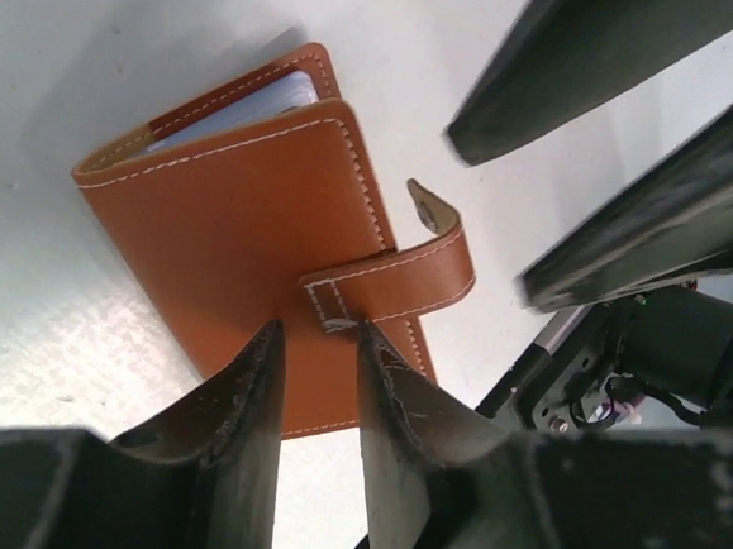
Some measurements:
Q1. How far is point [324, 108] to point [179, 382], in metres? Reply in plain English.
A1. Approximately 0.110 m.

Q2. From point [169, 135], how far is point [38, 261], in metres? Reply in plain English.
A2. Around 0.048 m.

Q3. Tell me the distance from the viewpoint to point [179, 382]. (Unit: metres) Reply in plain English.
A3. It's about 0.178 m away.

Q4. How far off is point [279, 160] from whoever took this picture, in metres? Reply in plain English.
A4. It's roughly 0.119 m from the lens.

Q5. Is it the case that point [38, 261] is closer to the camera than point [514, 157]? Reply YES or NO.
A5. YES

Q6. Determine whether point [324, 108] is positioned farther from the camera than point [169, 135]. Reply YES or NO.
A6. NO

